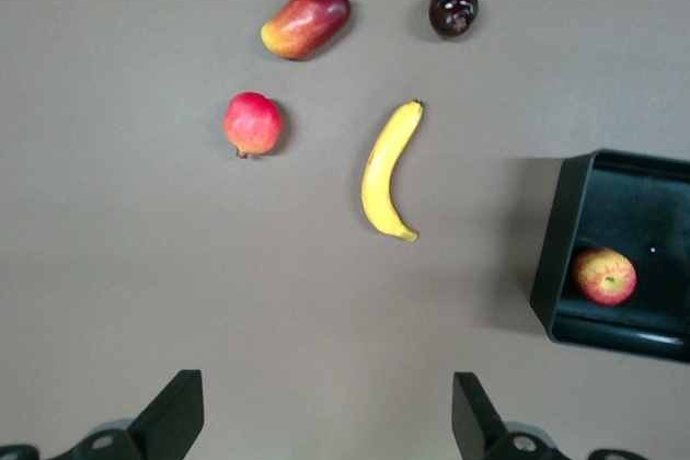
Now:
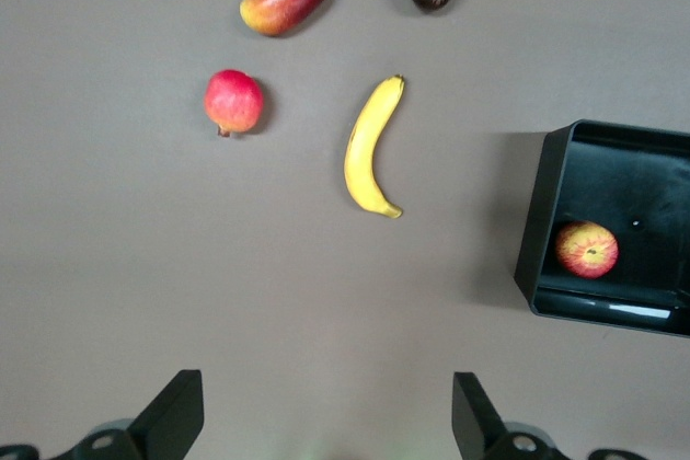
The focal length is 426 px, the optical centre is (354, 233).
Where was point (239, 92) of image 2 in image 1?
[259, 115]
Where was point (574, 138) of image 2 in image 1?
[594, 166]
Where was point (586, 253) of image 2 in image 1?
[604, 280]
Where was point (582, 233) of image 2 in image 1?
[600, 260]
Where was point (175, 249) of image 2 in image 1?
[190, 267]
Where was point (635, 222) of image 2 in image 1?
[652, 249]
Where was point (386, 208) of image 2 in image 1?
[402, 231]
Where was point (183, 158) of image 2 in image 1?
[200, 177]
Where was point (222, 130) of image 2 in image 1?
[241, 152]
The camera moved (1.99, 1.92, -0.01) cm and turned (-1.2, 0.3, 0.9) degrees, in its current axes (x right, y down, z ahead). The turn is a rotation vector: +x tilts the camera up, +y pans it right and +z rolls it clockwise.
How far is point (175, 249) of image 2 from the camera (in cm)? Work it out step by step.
In image 1: (190, 267)
Lens distortion: small
Corrected for the turn = (190, 267) rotated by (1.2, -0.3, -0.9) degrees = (188, 261)
Parallax in x = 188 − 175 = 13 px
Pixels from centre = 188 − 354 = -166 px
Depth = (focal length × move right − pixels from centre × move ahead) ÷ parallax = (426 × 1.99 − (-166) × (-0.01)) ÷ 13 = (847.74 − 1.66) ÷ 13 = 846.08 ÷ 13 = 65.1 cm
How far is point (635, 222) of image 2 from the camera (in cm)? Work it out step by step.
In image 1: (652, 249)
Lens distortion: small
Corrected for the turn = (652, 249) rotated by (1.2, -0.3, -0.9) degrees = (649, 235)
Parallax in x = 649 − 635 = 14 px
Pixels from centre = 649 − 354 = 295 px
Depth = (focal length × move right − pixels from centre × move ahead) ÷ parallax = (426 × 1.99 − 295 × (-0.01)) ÷ 14 = (847.74 − (-2.95)) ÷ 14 = 850.69 ÷ 14 = 60.8 cm
